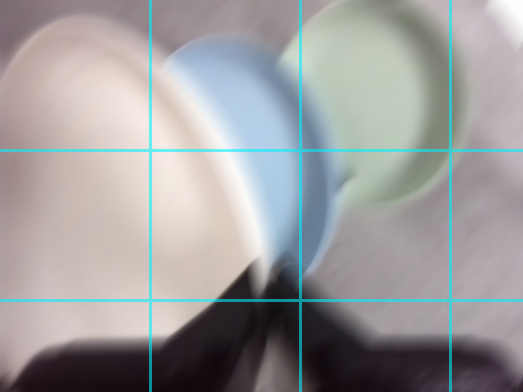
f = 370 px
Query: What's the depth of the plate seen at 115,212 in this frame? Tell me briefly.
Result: I'd say 176 millimetres.
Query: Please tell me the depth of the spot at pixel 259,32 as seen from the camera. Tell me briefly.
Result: About 472 millimetres from the camera.
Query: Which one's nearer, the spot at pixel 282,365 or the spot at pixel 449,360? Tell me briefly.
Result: Closer: the spot at pixel 449,360
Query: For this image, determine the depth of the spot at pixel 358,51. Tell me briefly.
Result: Roughly 353 millimetres.
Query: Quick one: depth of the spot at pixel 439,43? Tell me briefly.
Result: I'd say 317 millimetres.
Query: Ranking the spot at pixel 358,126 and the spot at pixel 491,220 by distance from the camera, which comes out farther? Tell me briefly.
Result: The spot at pixel 491,220 lies farther out.
